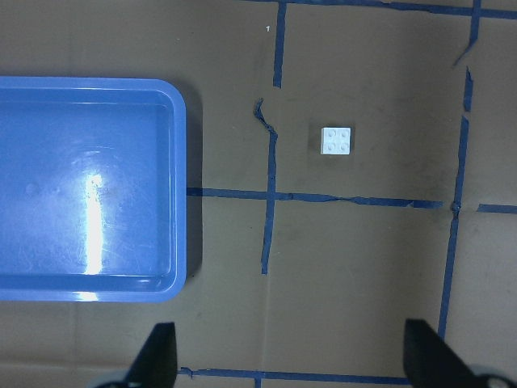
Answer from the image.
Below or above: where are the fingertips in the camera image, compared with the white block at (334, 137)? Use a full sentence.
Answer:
The fingertips appear below the white block at (334, 137) in the camera image.
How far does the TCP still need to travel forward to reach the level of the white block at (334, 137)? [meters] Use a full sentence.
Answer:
Along the tool axis, the white block at (334, 137) sits beyond the tool tip by 0.299 m.
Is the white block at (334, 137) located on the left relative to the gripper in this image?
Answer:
No.
